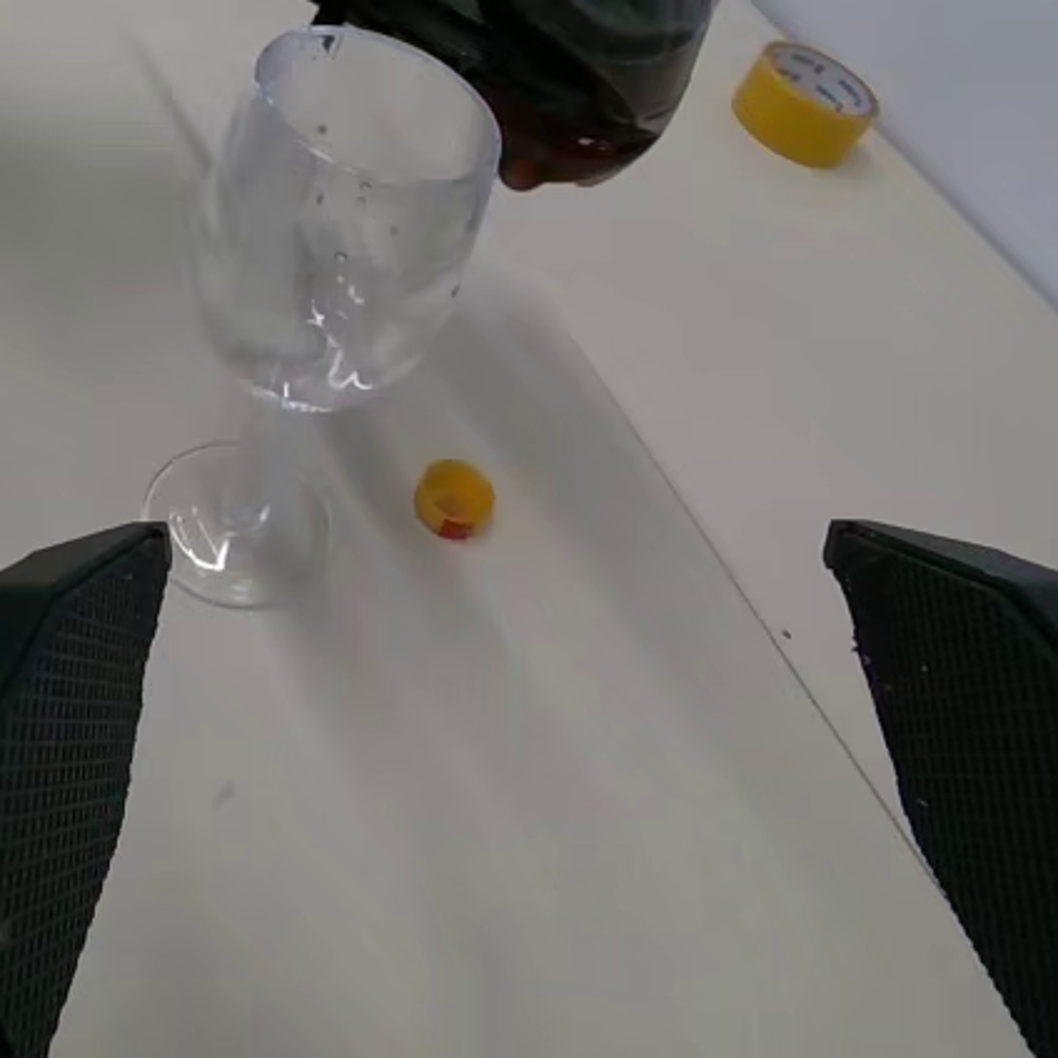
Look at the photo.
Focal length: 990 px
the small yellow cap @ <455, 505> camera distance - 14.6 inches.
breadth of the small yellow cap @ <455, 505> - 1.2 inches.
